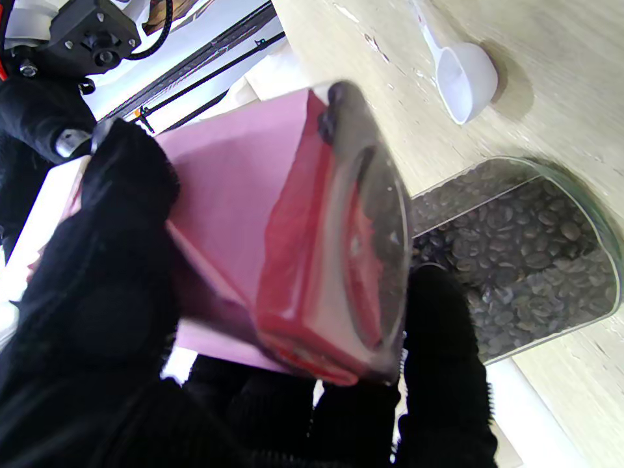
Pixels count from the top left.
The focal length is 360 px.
- pixel (596, 40) camera distance: 17 cm
- pixel (407, 314) camera distance: 11 cm
- pixel (407, 316) camera distance: 11 cm
- pixel (537, 275) camera distance: 21 cm
- pixel (584, 311) camera distance: 21 cm
- pixel (37, 407) camera distance: 4 cm
- pixel (407, 316) distance from pixel (610, 30): 14 cm
- distance camera to pixel (610, 30): 16 cm
